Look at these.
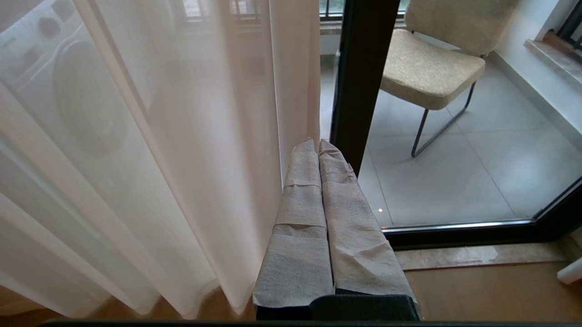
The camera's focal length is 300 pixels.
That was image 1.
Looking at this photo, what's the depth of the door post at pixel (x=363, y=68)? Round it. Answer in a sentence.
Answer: I'd estimate 0.6 metres.
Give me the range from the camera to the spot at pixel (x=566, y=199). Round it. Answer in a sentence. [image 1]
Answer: The spot at pixel (x=566, y=199) sits about 1.0 metres away.
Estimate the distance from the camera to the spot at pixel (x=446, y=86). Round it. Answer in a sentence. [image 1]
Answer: It's 1.2 metres away.
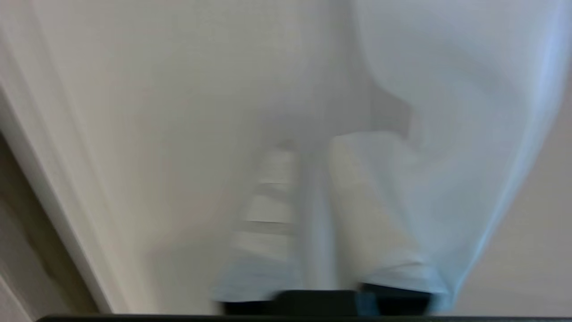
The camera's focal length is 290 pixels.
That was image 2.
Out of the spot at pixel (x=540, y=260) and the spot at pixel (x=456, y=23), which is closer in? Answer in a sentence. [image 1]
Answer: The nearer one is the spot at pixel (x=540, y=260).
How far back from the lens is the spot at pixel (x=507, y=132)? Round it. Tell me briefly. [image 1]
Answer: 1.5 metres or so.
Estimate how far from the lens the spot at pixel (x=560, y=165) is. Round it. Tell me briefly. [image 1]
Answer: 1.4 metres.
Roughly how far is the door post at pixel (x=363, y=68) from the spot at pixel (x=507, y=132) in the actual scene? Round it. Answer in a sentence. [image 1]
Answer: It's about 1.3 metres.
